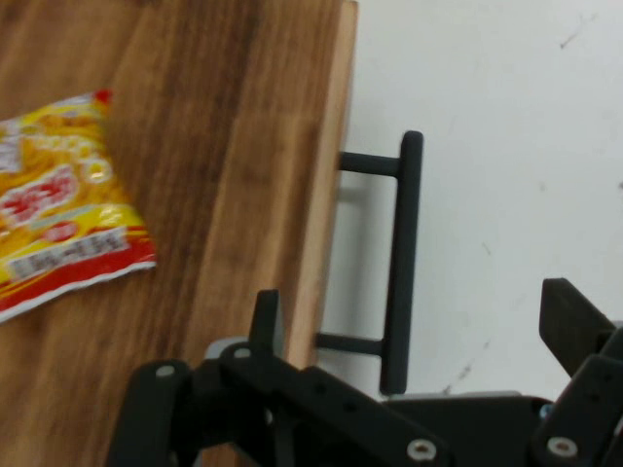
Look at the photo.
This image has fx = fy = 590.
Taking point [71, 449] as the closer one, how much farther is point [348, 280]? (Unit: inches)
Around 6.2in

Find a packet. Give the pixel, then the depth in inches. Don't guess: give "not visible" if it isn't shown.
[58, 205], 10.8in

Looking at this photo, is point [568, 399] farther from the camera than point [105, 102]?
No

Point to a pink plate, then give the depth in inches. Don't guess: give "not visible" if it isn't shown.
not visible

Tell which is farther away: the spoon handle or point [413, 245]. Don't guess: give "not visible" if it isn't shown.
not visible

